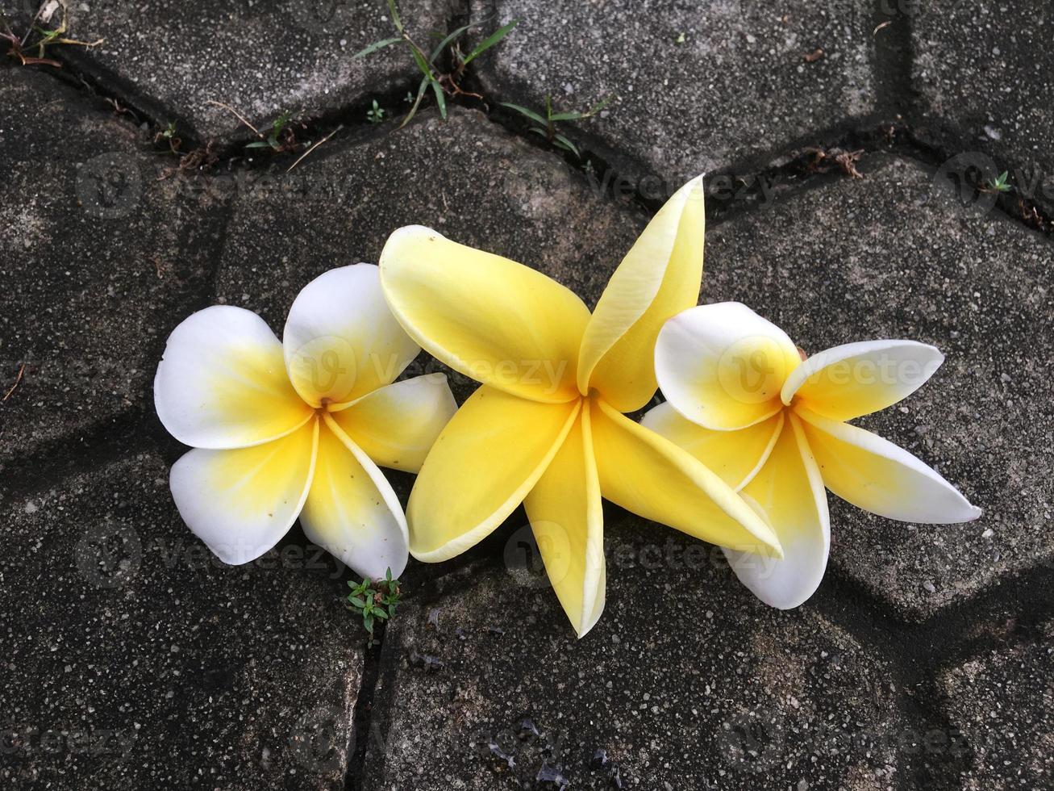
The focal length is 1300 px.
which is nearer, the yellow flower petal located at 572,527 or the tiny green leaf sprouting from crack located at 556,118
The yellow flower petal.
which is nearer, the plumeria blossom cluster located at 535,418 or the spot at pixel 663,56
The plumeria blossom cluster located at 535,418.
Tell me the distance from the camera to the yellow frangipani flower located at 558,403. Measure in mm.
About 335 mm.
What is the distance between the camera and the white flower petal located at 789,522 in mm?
About 332 mm.
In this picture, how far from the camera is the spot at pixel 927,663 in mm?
About 380 mm.
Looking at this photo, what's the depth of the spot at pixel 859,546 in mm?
About 383 mm.
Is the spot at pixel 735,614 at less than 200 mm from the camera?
No.
